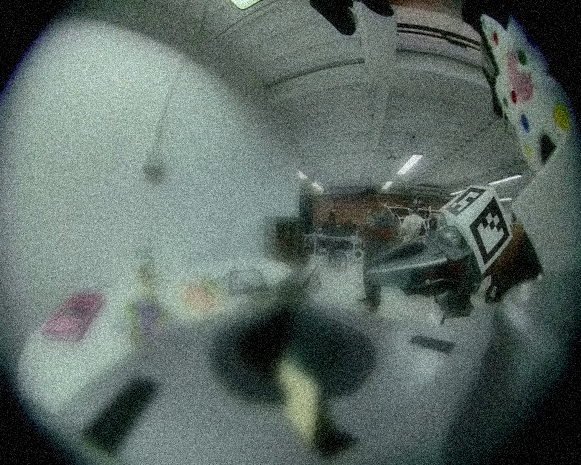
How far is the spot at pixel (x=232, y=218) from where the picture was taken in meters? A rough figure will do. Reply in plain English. The range from the camera to the spot at pixel (x=232, y=218) is 1.00 m.
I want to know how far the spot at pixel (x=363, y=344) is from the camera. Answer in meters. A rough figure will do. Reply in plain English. The camera sees the spot at pixel (x=363, y=344) at a depth of 0.04 m.
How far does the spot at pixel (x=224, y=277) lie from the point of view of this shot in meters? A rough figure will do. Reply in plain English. From the lens, the spot at pixel (x=224, y=277) is about 0.58 m away.
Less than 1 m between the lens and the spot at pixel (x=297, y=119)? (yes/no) No.
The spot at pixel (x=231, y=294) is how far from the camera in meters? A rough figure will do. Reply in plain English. In camera coordinates, the spot at pixel (x=231, y=294) has a depth of 0.45 m.
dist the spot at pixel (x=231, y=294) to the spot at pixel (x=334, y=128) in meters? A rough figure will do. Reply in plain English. The straight-line distance between the spot at pixel (x=231, y=294) and the spot at pixel (x=334, y=128) is 2.73 m.
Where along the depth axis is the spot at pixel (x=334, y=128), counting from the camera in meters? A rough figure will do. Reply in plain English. The distance between the lens and the spot at pixel (x=334, y=128) is 1.96 m.
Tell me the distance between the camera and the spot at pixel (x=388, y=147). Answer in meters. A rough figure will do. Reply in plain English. In camera coordinates, the spot at pixel (x=388, y=147) has a depth of 2.21 m.
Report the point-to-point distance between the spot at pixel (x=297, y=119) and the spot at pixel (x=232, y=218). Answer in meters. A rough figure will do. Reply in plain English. The straight-line distance between the spot at pixel (x=297, y=119) and the spot at pixel (x=232, y=218) is 2.00 m.
